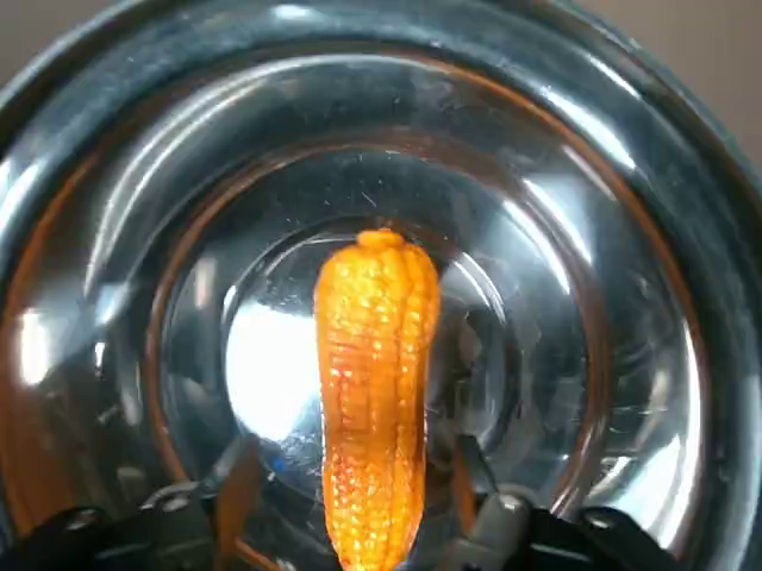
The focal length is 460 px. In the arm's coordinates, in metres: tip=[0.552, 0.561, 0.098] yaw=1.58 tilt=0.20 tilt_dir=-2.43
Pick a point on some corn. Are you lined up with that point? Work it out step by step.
Corn: pixel (375, 393)
Spot straight below the gripper: (357, 448)
Error right in the image ≈ 0.007 m
Error up in the image ≈ 0.021 m
Image right, in the arm's axes = (cos(yaw), sin(yaw)) = (cos(1.58), sin(1.58)) = (-0.009, 1.000)
Image up, in the arm's axes = (-sin(yaw), cos(yaw)) = (-1.000, -0.009)
Move = error right * image right + error up * image up = 0.007 * (-0.009, 1.000) + 0.021 * (-1.000, -0.009) = (-0.021, 0.007) m
Target = tip + move = (0.552, 0.561) + (-0.021, 0.007) = (0.531, 0.568) m
Length of the move = sqrt((-0.021)^2 + 0.007^2) = 0.022 m
Lined up (within 0.02 m)? 0.022 >= 0.02, so no
